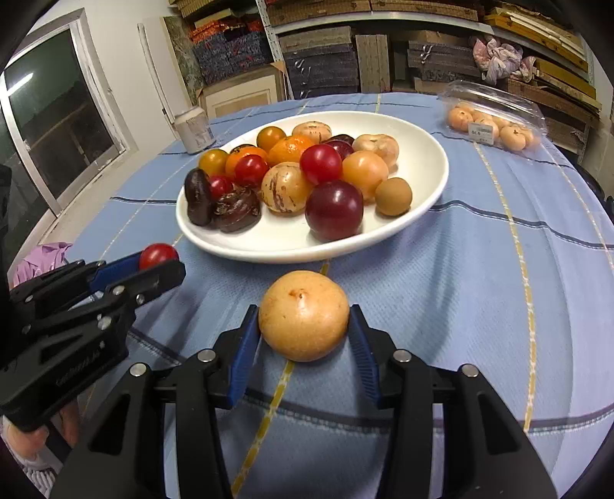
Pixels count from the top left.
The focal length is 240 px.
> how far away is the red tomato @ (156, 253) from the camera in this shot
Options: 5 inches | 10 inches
5 inches
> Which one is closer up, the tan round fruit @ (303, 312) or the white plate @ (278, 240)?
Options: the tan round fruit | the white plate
the tan round fruit
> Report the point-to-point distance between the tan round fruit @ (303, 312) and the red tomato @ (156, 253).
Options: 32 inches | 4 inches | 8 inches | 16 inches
4 inches
